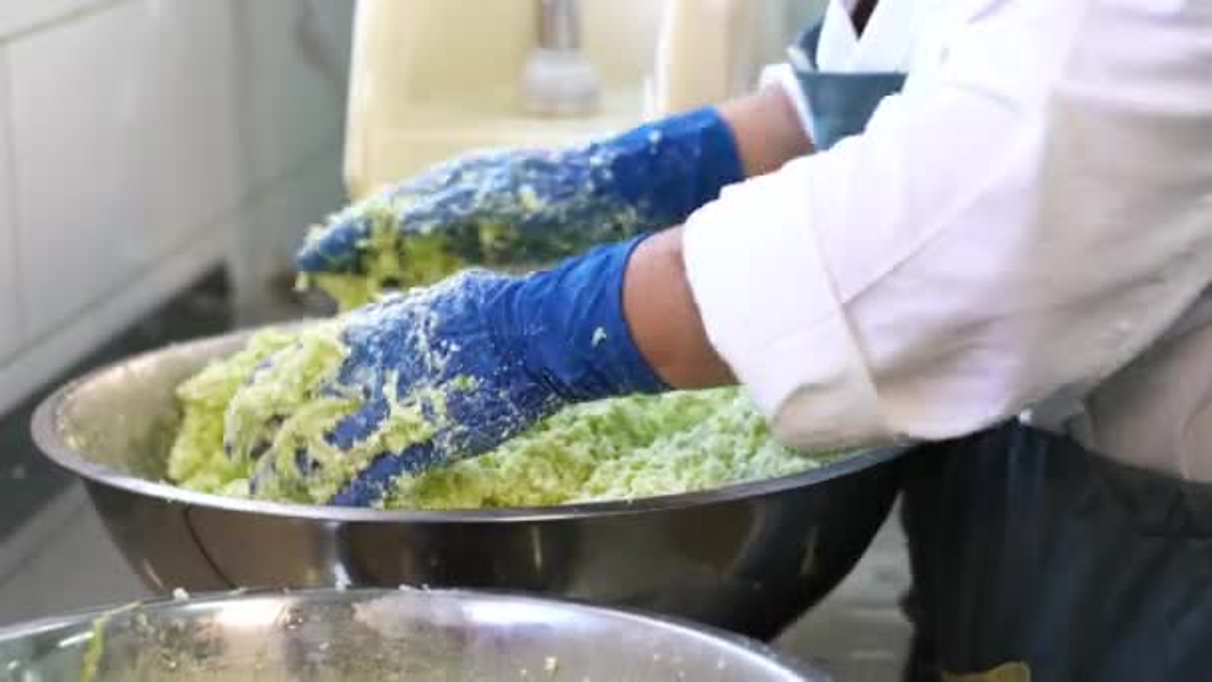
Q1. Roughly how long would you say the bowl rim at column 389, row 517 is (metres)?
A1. 0.43

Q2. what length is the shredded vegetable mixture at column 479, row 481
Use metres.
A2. 0.34

